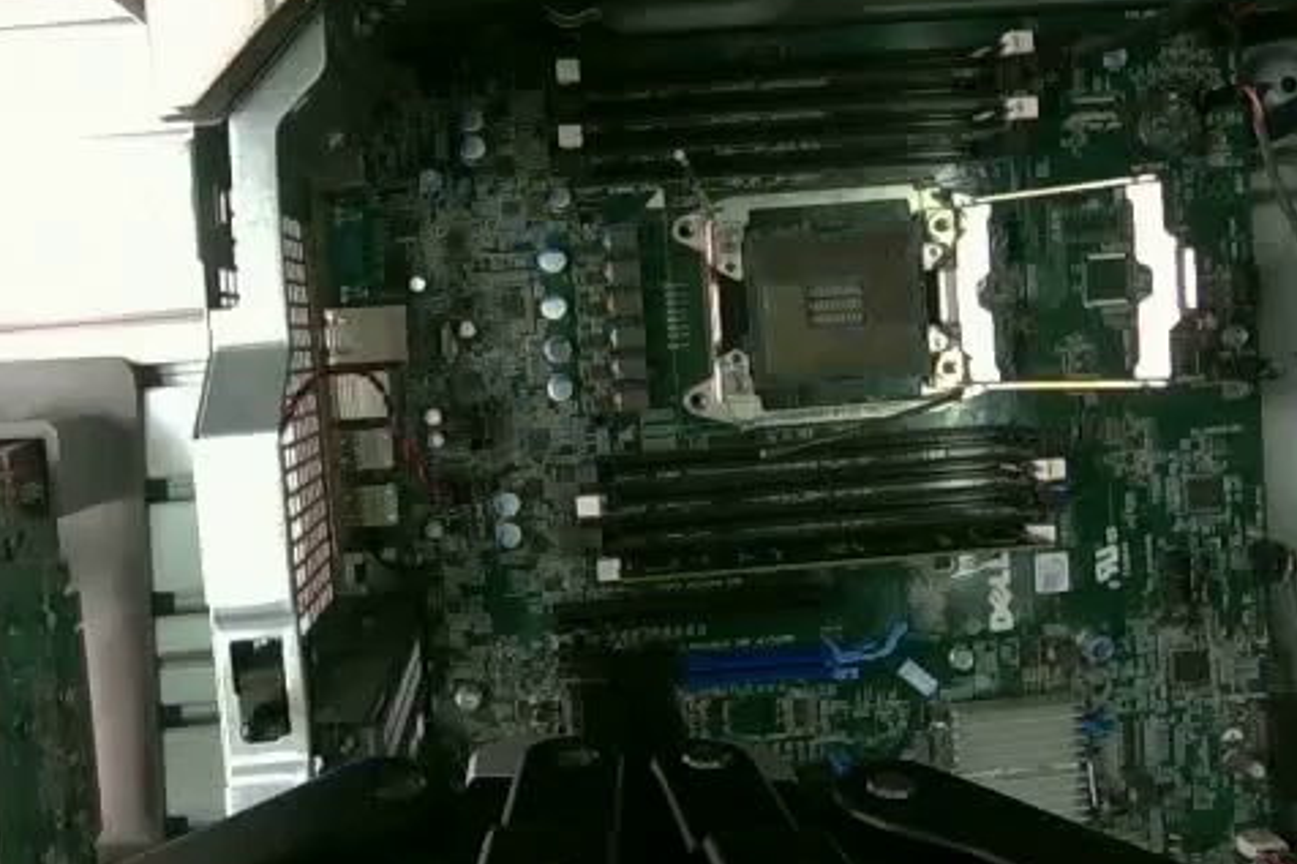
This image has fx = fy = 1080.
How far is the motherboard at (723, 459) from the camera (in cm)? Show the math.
True span ~ 30.2 cm
Edge pixels: (347, 472), (1259, 441)
Span in the image = sqrt((1259 - 347)**2 + (472 - 441)**2) = 913 px
Distance from the camera = focal length * true span / span in the image = 1080 * 30.2 / 913 = 35.7 cm
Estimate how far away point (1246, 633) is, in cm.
35.8
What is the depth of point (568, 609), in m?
0.351
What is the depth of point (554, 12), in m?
0.323
